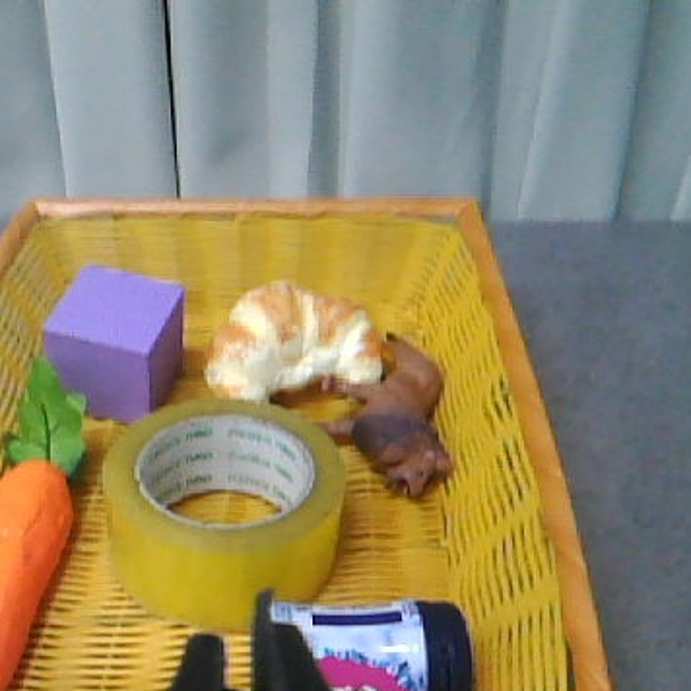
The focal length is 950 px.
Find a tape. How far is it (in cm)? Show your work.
Location: (193, 571)
Endpoints: (109, 515), (340, 515)
Apparent span = 340 - 109 = 231 px
Actual span ≈ 10.0 cm
Distance = focal length * actual span / apparent span = 950 * 10.0 / 231 = 41.1 cm
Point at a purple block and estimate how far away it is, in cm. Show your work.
Location: (115, 325)
Endpoints: (99, 415), (128, 272)
Apparent span = sqrt((128 - 99)^2 + (415 - 272)^2) = 146 px
Actual span ≈ 8.0 cm
Distance = focal length * actual span / apparent span = 950 * 8.0 / 146 = 52.1 cm
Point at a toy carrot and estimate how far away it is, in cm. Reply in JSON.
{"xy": [30, 513], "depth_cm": 43.6}
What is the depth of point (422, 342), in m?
0.577
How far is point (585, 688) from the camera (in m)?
0.334
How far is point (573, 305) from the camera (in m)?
0.636
